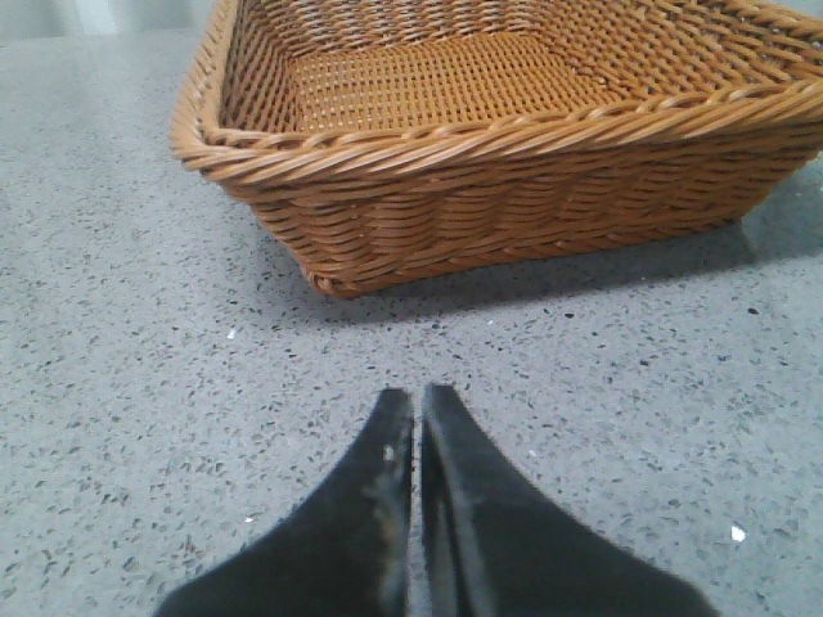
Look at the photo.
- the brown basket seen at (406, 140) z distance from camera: 17 centimetres.
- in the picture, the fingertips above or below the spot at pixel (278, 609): Above.
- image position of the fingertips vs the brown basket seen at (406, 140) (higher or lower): Lower.
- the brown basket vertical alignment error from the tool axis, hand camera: Up 5 centimetres.
